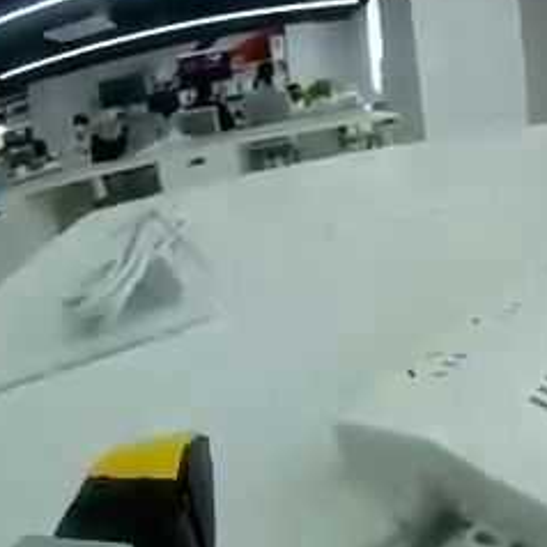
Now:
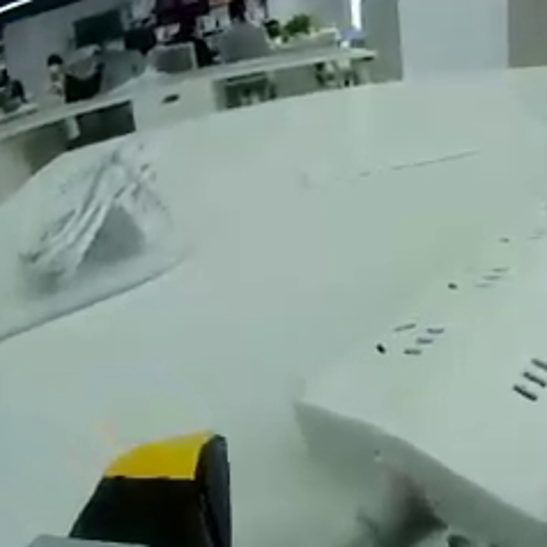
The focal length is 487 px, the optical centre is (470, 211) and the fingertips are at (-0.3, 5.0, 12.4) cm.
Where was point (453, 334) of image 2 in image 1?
[475, 358]
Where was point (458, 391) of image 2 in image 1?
[479, 404]
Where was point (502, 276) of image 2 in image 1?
[519, 309]
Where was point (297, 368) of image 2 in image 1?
[331, 397]
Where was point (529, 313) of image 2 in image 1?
[543, 338]
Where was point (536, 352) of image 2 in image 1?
out of view
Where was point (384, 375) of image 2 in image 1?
[415, 395]
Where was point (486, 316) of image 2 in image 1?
[504, 342]
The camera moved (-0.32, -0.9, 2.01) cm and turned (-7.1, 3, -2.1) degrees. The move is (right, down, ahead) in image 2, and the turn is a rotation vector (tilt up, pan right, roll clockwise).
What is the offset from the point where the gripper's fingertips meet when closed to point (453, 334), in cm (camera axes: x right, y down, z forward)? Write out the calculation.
In image 1: (475, 358)
Lens distortion: small
Corrected for the turn = (475, 358) rotated by (7.1, -3, 2.1) degrees = (446, 294)
Disparity in y = 294 − 334 = -40 px
Pixels from centre = 294 − 211 = 83 px
Depth = (focal length × move down − pixels from centre × move ahead) ÷ disparity = (487 × (-0.9) − 83 × 2.01) ÷ (-40) = (-438.3 − 166.83) ÷ (-40) = -605.13 ÷ (-40) = 15.1 cm
Right of the camera = (x − centre x) × depth ÷ focal length = (453 − 470) × 15.1 ÷ 487 = -0.5 cm
Down from the camera = (y − centre y) × depth ÷ focal length = (334 − 211) × 15.1 ÷ 487 = 3.8 cm
Offset = (right, down, depth) − fingertips = (-0.5, 3.8, 15.1) − (-0.3, 5.0, 12.4) = (-0.2, -1.2, 2.7) cm
Is that point where the fingertips would close? no
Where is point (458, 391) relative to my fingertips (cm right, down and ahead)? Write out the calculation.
In image 1: (479, 404)
Lens distortion: small
Corrected for the turn = (479, 404) rotated by (7.1, -3, 2.1) degrees = (448, 337)
Disparity in y = 337 − 391 = -54 px
Pixels from centre = 337 − 211 = 126 px
Depth = (focal length × move down − pixels from centre × move ahead) ÷ disparity = (487 × (-0.9) − 126 × 2.01) ÷ (-54) = (-438.3 − 253.26) ÷ (-54) = -691.56 ÷ (-54) = 12.8 cm
Right of the camera ≈ -0.3 cm
Down from the camera ≈ 4.9 cm
Offset = (right, down, depth) − fingertips = (-0.3, 4.9, 12.8) − (-0.3, 5.0, 12.4) = (0.0, -0.1, 0.4) cm
Is that point where the fingertips would close? yes
